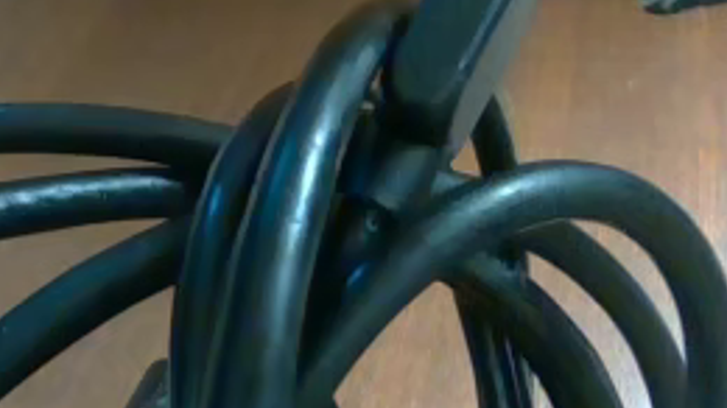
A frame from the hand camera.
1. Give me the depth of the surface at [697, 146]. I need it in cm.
62.7 centimetres
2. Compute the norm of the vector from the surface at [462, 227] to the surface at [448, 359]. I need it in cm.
42.2 centimetres
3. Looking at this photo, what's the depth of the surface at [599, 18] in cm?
72.1 centimetres
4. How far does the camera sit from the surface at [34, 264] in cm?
55.7 centimetres
